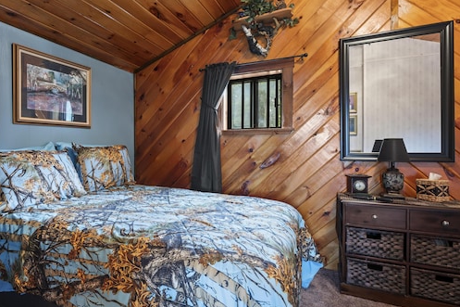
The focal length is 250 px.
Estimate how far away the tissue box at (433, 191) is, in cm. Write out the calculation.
Endpoints: (415, 190), (449, 190)
Physical size ≈ 26.7 cm
Size in pixels = 449 - 415 = 34 px
Depth = focal length * physical size / size in pixels = 250 * 26.7 / 34 = 196.3 cm
